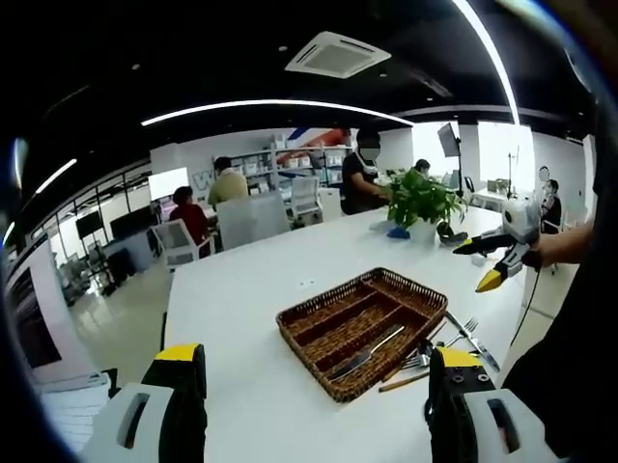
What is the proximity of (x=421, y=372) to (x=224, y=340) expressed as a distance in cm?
42.8

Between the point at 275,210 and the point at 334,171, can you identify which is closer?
the point at 275,210

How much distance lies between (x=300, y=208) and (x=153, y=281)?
2544 mm

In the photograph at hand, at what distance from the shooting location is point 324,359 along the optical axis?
1.098 ft

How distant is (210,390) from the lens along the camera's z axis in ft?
0.928

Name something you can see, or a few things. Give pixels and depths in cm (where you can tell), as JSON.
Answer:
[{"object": "potted green plant", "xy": [420, 198], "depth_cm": 76.4}, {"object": "brown wicker cutlery tray", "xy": [362, 330]}, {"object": "white table", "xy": [251, 289], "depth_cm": 59.2}]

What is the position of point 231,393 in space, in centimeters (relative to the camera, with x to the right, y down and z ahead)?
(-16.5, 27.1, 28.6)

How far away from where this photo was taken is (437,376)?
0.248 feet

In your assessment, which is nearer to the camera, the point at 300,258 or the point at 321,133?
the point at 300,258

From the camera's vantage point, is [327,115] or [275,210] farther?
[327,115]

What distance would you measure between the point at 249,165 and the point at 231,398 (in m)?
4.436

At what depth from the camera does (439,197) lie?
0.728m

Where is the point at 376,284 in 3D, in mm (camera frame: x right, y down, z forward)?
(164, 104, 572)

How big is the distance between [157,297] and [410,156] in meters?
5.848

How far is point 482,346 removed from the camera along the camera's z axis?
12.11 inches

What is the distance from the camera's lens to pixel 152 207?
123.53 inches

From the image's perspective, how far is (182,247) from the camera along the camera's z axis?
5.302ft

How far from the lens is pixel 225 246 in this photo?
1.182 m
